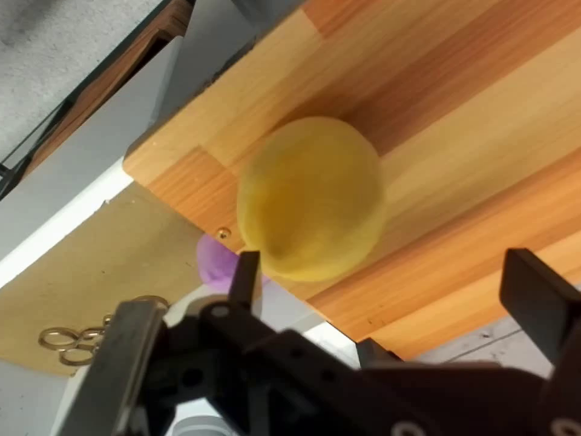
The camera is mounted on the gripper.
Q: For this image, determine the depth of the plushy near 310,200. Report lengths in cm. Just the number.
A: 16.5
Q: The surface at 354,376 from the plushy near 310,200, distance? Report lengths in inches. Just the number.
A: 3.5
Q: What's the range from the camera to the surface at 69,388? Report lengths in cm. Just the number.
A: 47.9
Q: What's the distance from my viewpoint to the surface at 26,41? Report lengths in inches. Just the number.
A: 29.5
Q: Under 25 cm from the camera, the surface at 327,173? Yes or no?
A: Yes.
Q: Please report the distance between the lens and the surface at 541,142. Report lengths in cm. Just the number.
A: 20.5
